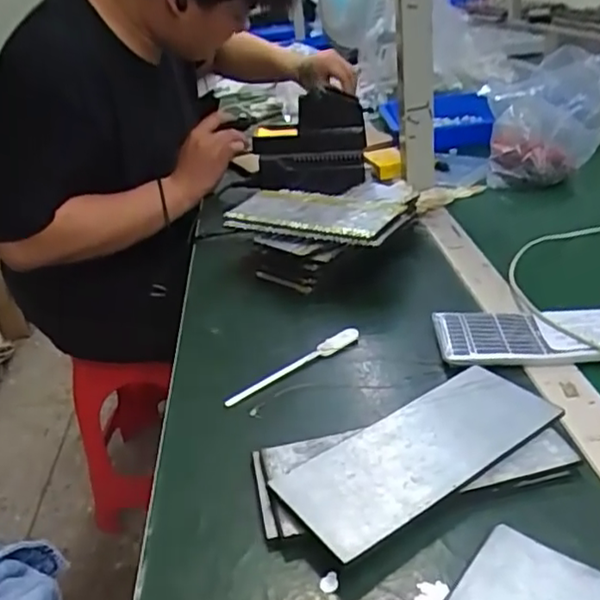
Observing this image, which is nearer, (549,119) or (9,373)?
(549,119)

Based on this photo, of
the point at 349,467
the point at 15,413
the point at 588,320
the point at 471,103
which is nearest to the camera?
the point at 349,467

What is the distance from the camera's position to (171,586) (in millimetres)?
374

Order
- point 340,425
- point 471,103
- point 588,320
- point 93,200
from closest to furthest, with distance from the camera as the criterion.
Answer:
point 340,425 < point 588,320 < point 93,200 < point 471,103

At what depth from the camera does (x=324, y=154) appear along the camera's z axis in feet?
2.645

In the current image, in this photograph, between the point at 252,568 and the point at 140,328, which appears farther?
the point at 140,328

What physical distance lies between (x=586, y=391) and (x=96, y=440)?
97.1 cm

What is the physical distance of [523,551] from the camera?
0.357 m

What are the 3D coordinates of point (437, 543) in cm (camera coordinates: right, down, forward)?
(8.4, 14.8, 38.1)

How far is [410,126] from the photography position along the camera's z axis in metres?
0.870

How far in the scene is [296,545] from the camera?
1.250 ft

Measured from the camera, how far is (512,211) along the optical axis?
90.6 cm

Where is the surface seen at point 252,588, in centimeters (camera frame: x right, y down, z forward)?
(-2.8, 16.8, 36.4)

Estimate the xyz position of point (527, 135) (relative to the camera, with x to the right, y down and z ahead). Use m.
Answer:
(0.323, -0.233, 0.888)

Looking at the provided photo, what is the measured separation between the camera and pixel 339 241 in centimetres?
64.8

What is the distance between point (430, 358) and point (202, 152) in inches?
22.44

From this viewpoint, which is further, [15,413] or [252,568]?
[15,413]

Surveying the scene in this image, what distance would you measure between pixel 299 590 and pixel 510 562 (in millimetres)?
121

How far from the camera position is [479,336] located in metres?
0.546

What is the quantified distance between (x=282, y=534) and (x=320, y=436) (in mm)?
84

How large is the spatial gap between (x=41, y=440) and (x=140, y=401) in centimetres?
30.3

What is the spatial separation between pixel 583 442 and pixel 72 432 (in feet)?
4.500

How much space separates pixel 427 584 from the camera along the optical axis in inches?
13.89
